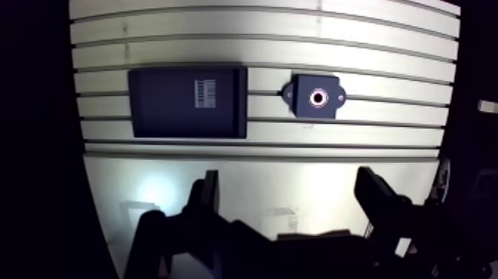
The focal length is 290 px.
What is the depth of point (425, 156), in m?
0.546
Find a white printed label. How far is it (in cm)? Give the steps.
Position in the image: (204, 85)
Edge pixels: (205, 79), (205, 107)
Span in the image = 107 - 79 = 28 px
Actual span ~ 5.1 cm
Distance from the camera = focal length * actual span / span in the image = 290 * 5.1 / 28 = 52.8 cm
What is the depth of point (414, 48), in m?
0.459
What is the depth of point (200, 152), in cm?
54.7
